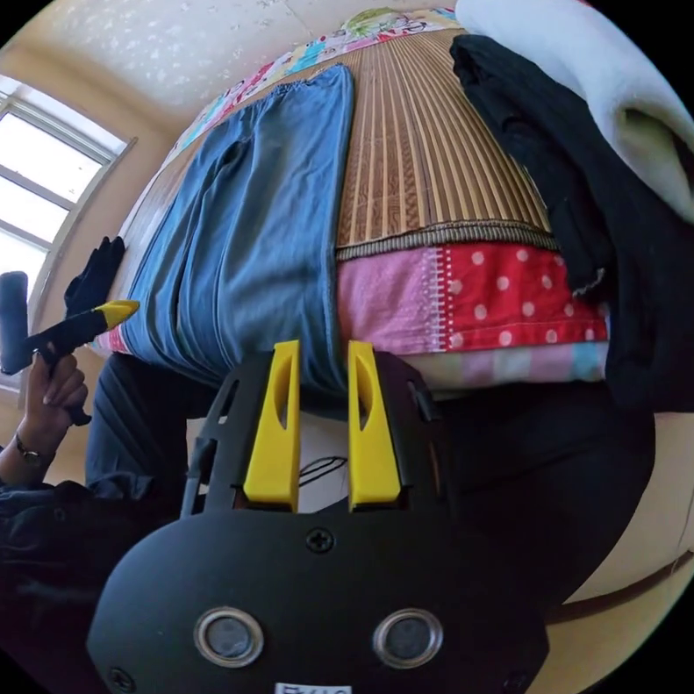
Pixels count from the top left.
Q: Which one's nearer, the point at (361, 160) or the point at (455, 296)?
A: the point at (455, 296)
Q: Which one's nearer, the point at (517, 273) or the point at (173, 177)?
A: the point at (517, 273)
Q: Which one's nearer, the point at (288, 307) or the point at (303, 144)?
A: the point at (288, 307)
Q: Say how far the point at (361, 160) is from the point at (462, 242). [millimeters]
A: roughly 141 mm
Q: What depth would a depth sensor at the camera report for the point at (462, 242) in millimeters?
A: roughly 138 mm
